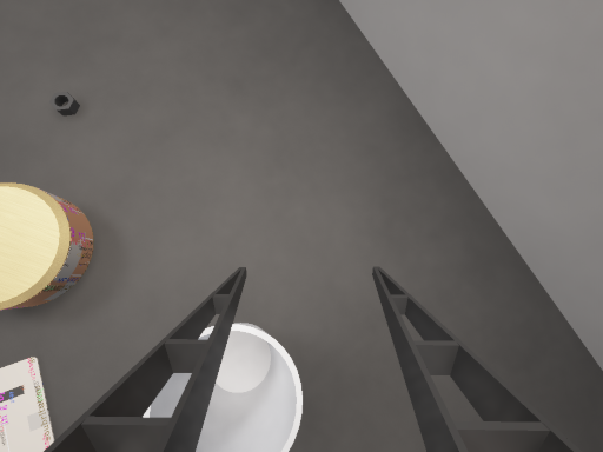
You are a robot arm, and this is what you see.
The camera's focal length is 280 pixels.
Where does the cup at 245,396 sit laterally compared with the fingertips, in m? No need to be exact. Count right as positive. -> -0.05
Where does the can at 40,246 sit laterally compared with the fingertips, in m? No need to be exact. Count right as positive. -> -0.18
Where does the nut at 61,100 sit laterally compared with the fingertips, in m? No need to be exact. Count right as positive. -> -0.21
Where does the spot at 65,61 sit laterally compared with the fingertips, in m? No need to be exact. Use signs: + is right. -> -0.22
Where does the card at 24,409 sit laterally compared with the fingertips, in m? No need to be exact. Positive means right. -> -0.19
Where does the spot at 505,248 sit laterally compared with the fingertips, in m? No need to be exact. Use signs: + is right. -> 0.19
